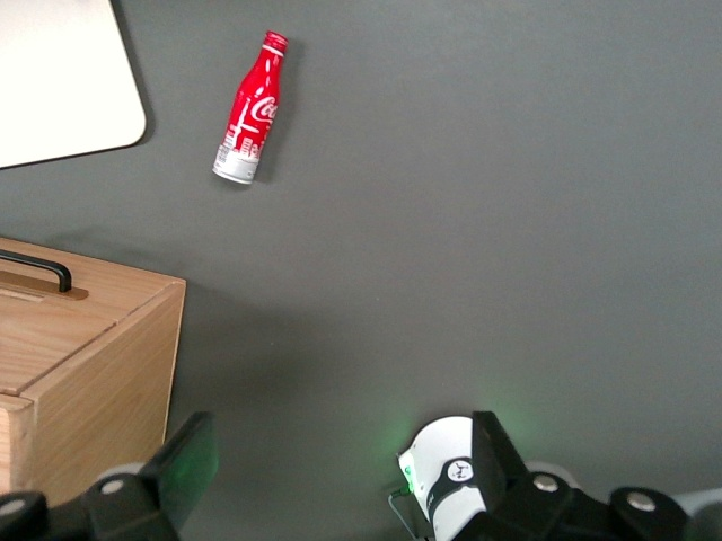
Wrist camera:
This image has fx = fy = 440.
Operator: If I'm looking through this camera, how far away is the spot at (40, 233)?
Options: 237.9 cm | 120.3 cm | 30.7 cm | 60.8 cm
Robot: 60.8 cm
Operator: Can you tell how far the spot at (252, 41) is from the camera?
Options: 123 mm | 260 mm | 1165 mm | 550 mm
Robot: 550 mm
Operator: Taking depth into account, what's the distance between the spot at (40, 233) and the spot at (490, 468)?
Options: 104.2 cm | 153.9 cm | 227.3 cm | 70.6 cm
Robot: 70.6 cm
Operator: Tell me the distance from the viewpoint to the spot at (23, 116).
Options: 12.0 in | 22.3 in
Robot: 22.3 in
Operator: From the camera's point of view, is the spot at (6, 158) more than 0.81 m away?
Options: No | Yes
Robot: No
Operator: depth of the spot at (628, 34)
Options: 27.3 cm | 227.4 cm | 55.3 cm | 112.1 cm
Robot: 55.3 cm
